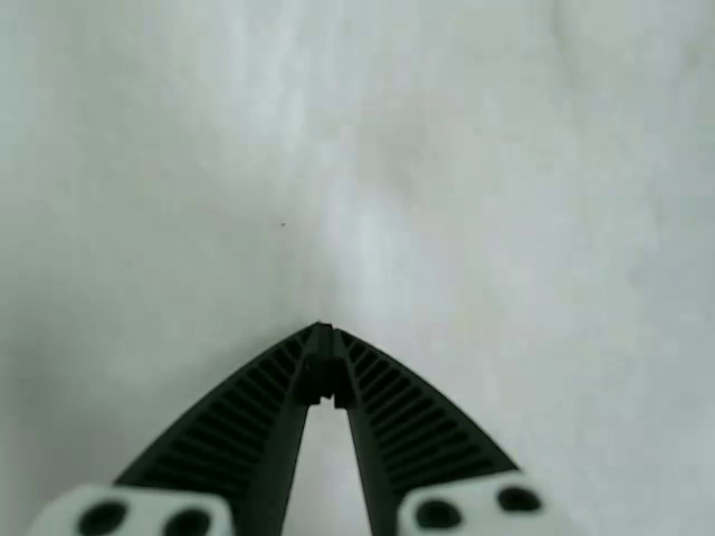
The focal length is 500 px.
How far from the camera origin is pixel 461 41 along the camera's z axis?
11.7 centimetres

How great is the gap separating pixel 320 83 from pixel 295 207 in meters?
0.030

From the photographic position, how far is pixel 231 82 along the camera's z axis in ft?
0.407

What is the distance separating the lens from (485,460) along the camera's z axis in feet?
0.281

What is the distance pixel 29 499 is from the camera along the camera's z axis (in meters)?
0.148

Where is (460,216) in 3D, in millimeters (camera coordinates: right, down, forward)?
(25, -13, 123)

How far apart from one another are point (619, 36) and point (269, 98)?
0.267 ft

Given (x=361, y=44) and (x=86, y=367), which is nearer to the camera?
(x=361, y=44)

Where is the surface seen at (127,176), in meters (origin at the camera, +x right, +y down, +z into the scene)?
(-0.059, -0.023, 0.131)

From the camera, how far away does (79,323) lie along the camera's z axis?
0.138 metres

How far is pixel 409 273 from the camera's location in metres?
0.126

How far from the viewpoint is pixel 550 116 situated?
0.384ft

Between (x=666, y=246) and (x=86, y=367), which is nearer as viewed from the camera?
(x=666, y=246)

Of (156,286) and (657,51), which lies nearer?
(657,51)

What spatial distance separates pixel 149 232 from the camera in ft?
0.434

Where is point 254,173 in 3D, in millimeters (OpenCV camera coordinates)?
(-26, -24, 127)

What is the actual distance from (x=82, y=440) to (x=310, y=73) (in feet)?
0.390

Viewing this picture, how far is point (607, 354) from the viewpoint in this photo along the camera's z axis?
12.4cm

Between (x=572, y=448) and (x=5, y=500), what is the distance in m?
0.163
